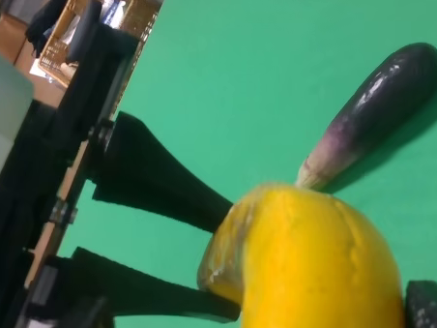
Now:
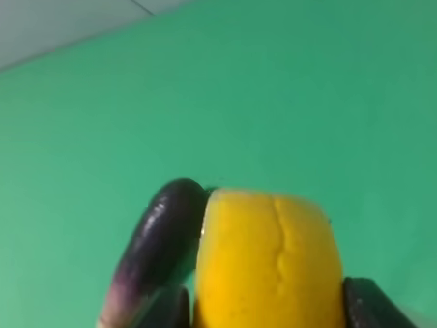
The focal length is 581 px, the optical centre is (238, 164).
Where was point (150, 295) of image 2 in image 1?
[361, 154]
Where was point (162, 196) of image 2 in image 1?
[400, 58]
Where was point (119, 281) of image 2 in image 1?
[333, 134]
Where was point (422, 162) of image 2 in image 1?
out of view
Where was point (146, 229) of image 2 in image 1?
[374, 88]
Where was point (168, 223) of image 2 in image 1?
[401, 85]
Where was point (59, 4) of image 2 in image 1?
out of view
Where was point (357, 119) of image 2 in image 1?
out of view
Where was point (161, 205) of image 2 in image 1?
[397, 66]
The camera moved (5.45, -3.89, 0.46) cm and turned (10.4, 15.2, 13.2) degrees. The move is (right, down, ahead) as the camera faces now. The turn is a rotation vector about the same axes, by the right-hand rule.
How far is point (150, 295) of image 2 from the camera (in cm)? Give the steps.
Match in image 1: (361, 154)
Lens distortion: small
Corrected for the turn = (361, 154) rotated by (-10.4, -15.2, -13.2) degrees = (213, 249)
Disparity in x = 213 - 150 = 63 px
Pixels from centre = 213 - 238 = -25 px
Depth = (focal length * move right - pixels from centre * move ahead) / disparity = (581 * 5.45 - (-25) * 0.46) / 63 = (3166.45 - (-11.5)) / 63 = 3177.95 / 63 = 50.4 cm
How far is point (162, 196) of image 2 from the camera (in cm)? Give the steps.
Match in image 1: (400, 58)
Lens distortion: small
Corrected for the turn = (400, 58) rotated by (-10.4, -15.2, -13.2) degrees = (226, 151)
Disparity in x = 226 - 162 = 64 px
Pixels from centre = 226 - 238 = -12 px
Depth = (focal length * move right - pixels from centre * move ahead) / disparity = (581 * 5.45 - (-12) * 0.46) / 64 = (3166.45 - (-5.52)) / 64 = 3171.97 / 64 = 49.6 cm
